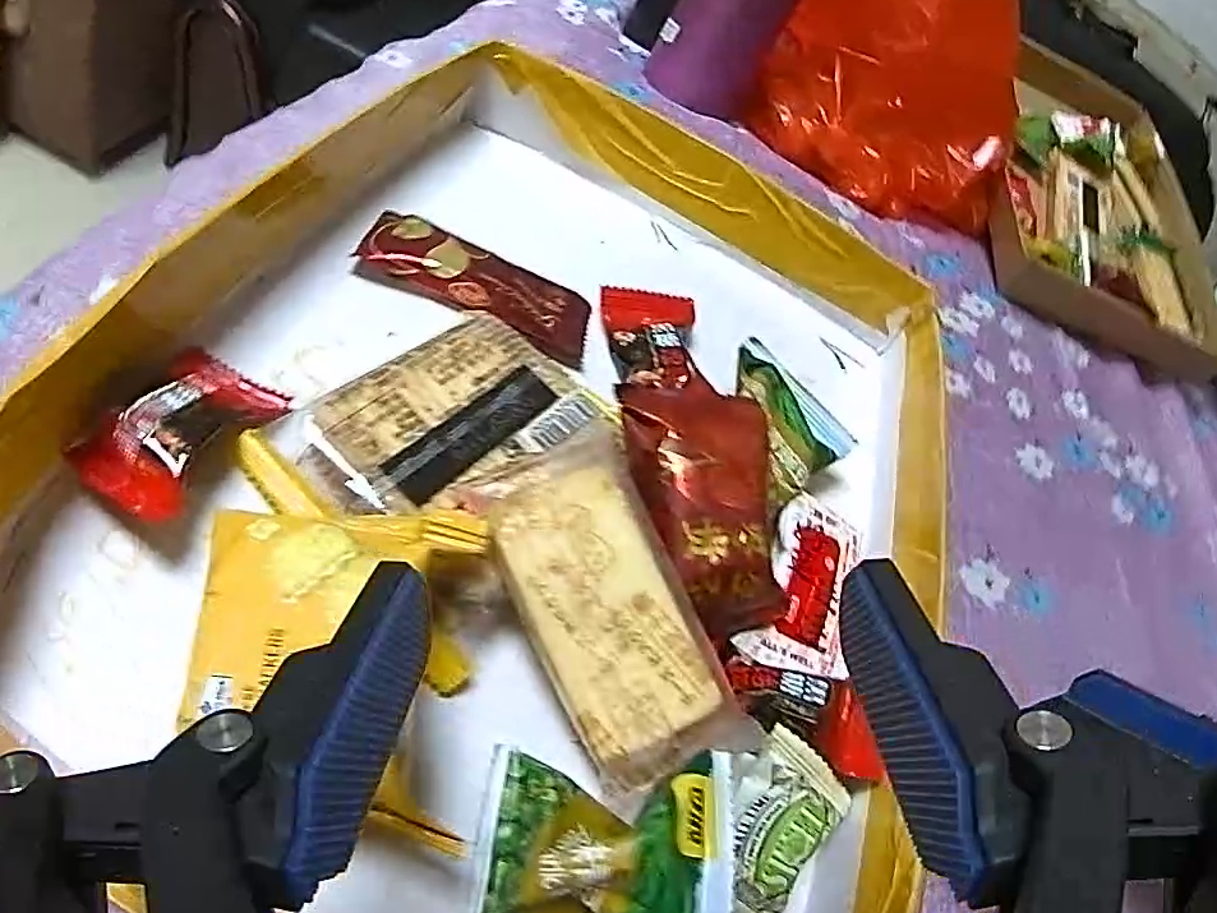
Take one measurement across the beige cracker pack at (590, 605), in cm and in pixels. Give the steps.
Real size ≈ 3.9 cm
Edge pixels: (529, 641), (670, 560)
Size in pixels = sqrt((670 - 529)^2 + (641 - 560)^2) = 163 px
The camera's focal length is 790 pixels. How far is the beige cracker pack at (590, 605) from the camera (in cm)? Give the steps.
Depth = focal length * real size / size in pixels = 790 * 3.9 / 163 = 18.9 cm
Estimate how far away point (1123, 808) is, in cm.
6.1
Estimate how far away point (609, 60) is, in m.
0.443
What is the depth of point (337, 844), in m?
0.068
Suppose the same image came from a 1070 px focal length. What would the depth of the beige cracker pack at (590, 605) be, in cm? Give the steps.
Depth = focal length * real size / size in pixels = 1070 * 3.9 / 163 = 25.6 cm
